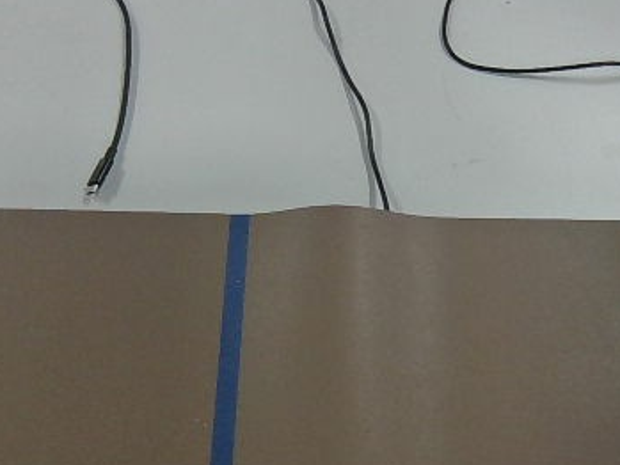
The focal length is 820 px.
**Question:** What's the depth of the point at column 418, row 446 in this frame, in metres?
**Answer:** 0.374

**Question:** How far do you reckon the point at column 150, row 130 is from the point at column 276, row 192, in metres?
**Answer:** 0.099

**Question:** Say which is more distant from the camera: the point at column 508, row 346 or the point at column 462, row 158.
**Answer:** point at column 462, row 158

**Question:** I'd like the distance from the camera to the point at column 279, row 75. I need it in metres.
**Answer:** 0.600

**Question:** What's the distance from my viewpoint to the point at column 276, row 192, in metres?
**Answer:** 0.557

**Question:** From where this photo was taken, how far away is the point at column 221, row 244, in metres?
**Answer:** 0.421

